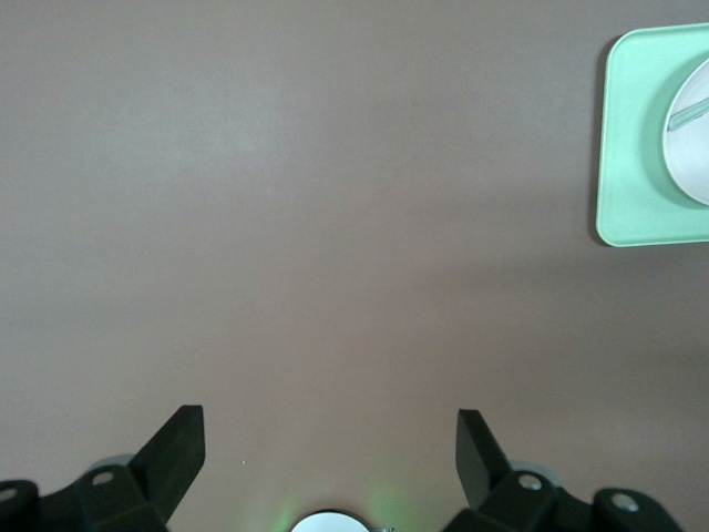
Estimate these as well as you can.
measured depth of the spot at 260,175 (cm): 57.4
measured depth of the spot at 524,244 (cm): 58.8
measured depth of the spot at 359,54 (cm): 53.4
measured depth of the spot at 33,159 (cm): 57.7
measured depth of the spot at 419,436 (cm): 66.4
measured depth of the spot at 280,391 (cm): 65.2
